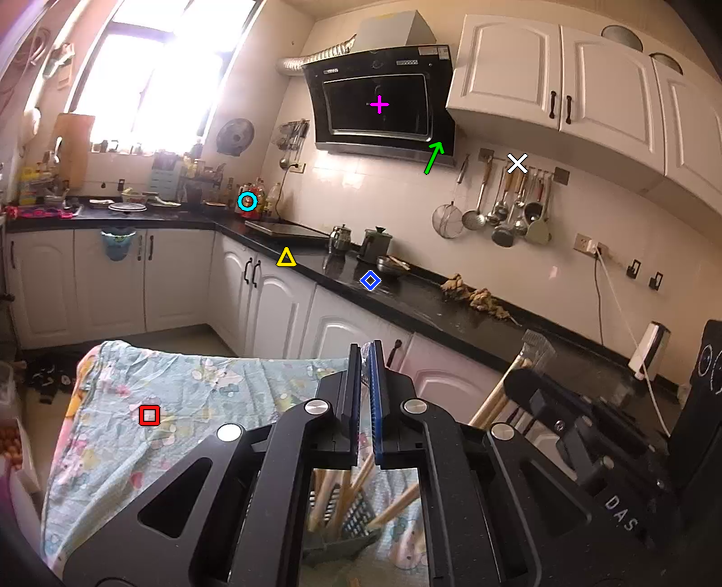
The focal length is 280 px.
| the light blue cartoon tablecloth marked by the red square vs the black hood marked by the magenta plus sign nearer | the light blue cartoon tablecloth |
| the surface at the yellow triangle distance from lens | 1026 millimetres |
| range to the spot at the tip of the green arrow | 1101 millimetres |
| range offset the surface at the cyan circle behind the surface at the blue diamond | 660 millimetres |
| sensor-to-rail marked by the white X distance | 1010 millimetres |
